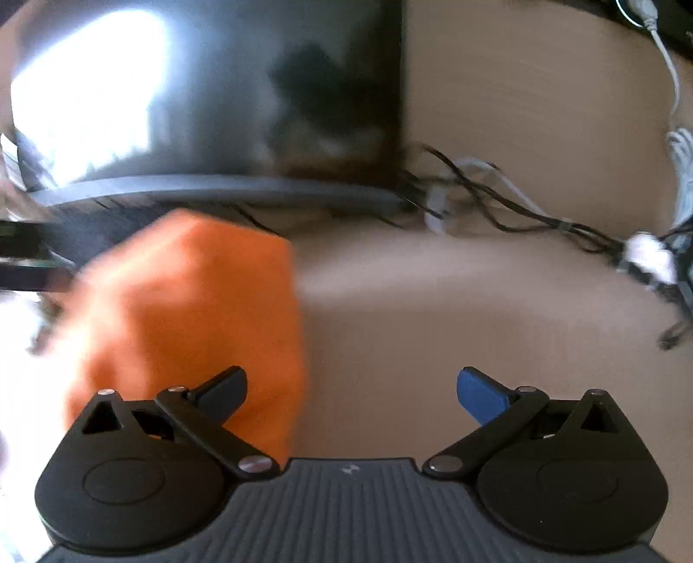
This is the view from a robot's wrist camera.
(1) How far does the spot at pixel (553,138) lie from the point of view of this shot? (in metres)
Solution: 0.287
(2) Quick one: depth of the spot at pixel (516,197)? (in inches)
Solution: 13.4
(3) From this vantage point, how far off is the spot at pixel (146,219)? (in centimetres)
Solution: 35.3
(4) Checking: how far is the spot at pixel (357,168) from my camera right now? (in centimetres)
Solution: 23.0
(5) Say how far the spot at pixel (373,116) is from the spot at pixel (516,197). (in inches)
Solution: 8.9
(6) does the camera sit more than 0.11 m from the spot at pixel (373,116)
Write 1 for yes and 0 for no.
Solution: 1
